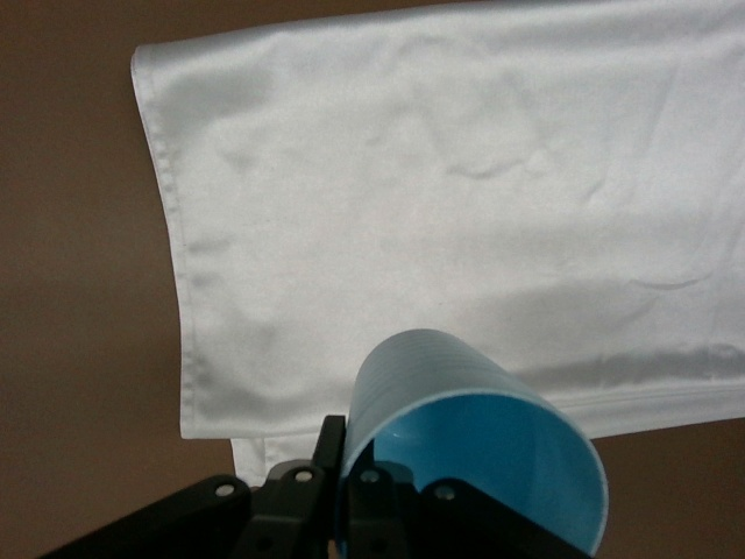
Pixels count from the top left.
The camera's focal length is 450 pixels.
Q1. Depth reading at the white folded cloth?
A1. About 364 millimeters.

